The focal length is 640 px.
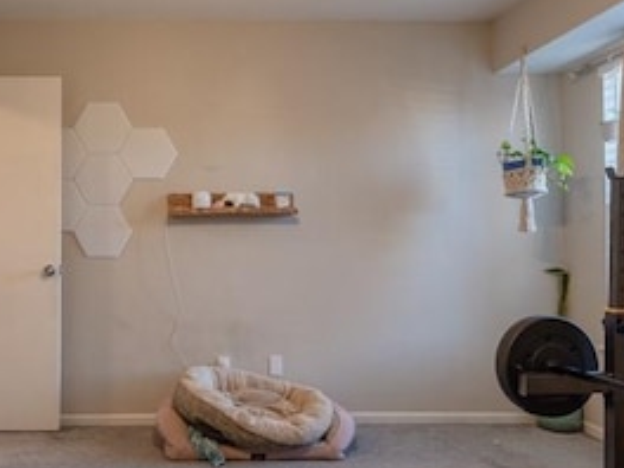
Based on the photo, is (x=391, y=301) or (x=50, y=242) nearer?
(x=50, y=242)

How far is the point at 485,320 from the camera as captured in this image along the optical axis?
169 inches

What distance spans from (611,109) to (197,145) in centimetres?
237

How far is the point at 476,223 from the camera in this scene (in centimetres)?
430

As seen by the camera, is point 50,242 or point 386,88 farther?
point 386,88

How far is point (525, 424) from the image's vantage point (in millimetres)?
4209

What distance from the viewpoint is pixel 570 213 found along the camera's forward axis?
171 inches

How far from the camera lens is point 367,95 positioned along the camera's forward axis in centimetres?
421

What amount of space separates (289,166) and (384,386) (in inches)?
59.1

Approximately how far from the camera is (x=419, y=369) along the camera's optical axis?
165 inches

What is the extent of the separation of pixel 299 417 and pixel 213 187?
1.50 m

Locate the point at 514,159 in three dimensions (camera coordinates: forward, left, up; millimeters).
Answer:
(4008, -1114, 423)

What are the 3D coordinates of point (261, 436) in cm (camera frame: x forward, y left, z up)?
(318, 27, -102)

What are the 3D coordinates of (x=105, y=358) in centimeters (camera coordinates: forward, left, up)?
(376, 129, -77)

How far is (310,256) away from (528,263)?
1.37 meters

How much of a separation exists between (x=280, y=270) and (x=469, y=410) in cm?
147

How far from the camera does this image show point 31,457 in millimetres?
3037

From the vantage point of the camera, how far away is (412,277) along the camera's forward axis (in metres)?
4.21

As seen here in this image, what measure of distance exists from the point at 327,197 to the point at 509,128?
4.03ft

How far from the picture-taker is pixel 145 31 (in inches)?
154

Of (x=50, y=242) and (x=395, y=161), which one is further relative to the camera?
(x=395, y=161)
